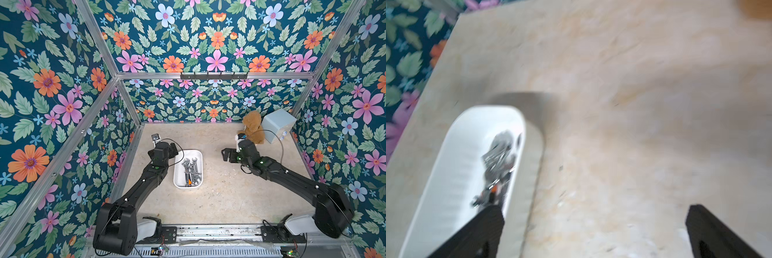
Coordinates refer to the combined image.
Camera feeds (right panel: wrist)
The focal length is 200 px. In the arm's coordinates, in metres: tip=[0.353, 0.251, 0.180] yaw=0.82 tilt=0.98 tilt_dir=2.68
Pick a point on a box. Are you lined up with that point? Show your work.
Box: pixel (446, 170)
Spot straight below the gripper: (636, 214)
Offset right in the picture ≈ -0.294 m
Offset up in the picture ≈ 0.055 m
Picture right, in the arm's axes = (cos(yaw), sin(yaw)) = (cos(0.82), sin(0.82)) = (0.682, 0.731)
Picture up, in the arm's axes = (-sin(yaw), cos(yaw)) = (-0.731, 0.682)
Move = offset right * picture right + offset up * picture up = -0.294 * (0.682, 0.731) + 0.055 * (-0.731, 0.682) = (-0.241, -0.177) m
Goal = tip + move = (0.353, 0.251) + (-0.241, -0.177) = (0.112, 0.074) m
Length of the move = sqrt((-0.241)^2 + (-0.177)^2) = 0.299 m
Lined up (within 0.02 m)? 0.299 >= 0.02, so no
